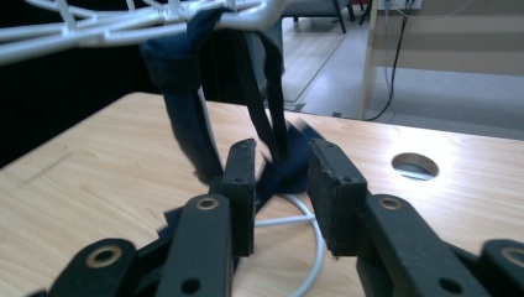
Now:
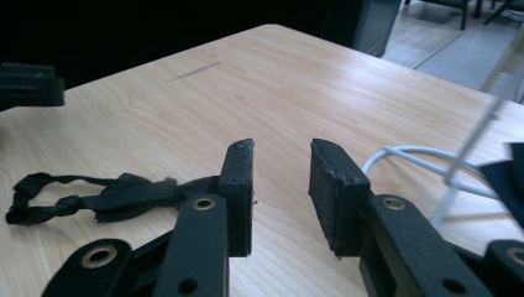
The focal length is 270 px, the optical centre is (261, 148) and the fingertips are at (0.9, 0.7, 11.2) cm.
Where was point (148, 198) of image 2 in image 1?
out of view
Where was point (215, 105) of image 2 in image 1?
[58, 205]
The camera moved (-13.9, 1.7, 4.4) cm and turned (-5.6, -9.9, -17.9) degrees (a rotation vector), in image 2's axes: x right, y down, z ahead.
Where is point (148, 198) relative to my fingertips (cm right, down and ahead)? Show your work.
In image 1: out of view, so can't triangulate
Depth ≈ 19.7 cm
Right of the camera = (x - centre x) * depth / focal length = (148 - 261) * 19.7 / 270 = -8.2 cm
Down from the camera = (y - centre y) * depth / focal length = (198 - 148) * 19.7 / 270 = 3.6 cm
Offset = (right, down, depth) - fingertips = (-8.2, 3.6, 19.7) - (0.9, 0.7, 11.2) = (-9.1, 2.9, 8.5) cm
Is that point where the fingertips would close? no
